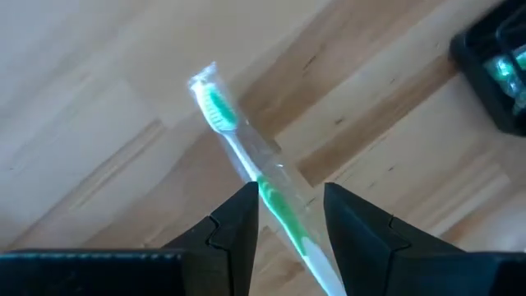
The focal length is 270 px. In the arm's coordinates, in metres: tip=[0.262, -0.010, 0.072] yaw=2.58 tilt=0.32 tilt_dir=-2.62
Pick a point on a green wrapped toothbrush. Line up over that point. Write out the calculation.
Green wrapped toothbrush: pixel (247, 156)
Spot straight below the gripper: (263, 171)
Error right in the image: about -0.011 m
Error up in the image: about 0.011 m
Image right, in the arm's axes = (cos(yaw), sin(yaw)) = (cos(2.58), sin(2.58)) = (-0.846, 0.533)
Image up, in the arm's axes = (-sin(yaw), cos(yaw)) = (-0.533, -0.846)
Move = error right * image right + error up * image up = -0.011 * (-0.846, 0.533) + 0.011 * (-0.533, -0.846) = (0.003, -0.015) m
Target = tip + move = (0.262, -0.010) + (0.003, -0.015) = (0.265, -0.025) m
Distance to move = sqrt(0.003^2 + (-0.015)^2) = 0.015 m
Lined up before moving (within 0.02 m)? 0.015 < 0.02, so yes
